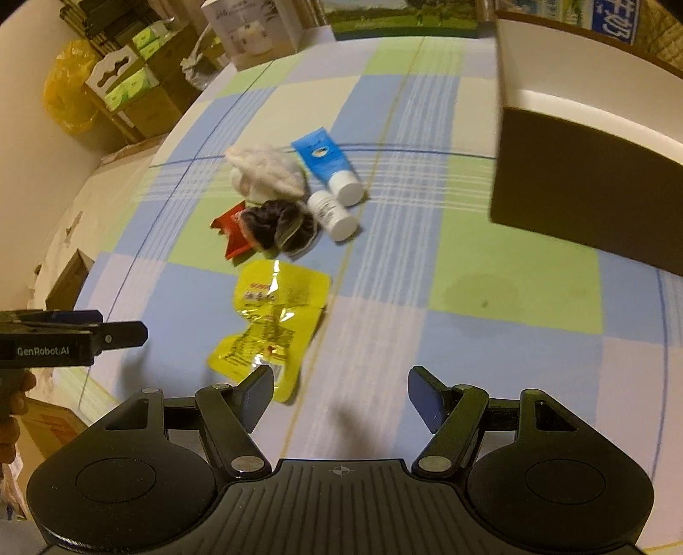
The depth of point column 418, row 234 is 26.6 cm.
Between point column 480, row 317 and point column 226, row 209, the nearer to the camera turns out to be point column 480, row 317.
The camera sees point column 195, row 223 at a depth of 35.2 cm.
The camera is separated from point column 565, row 319 by 20.0 cm.
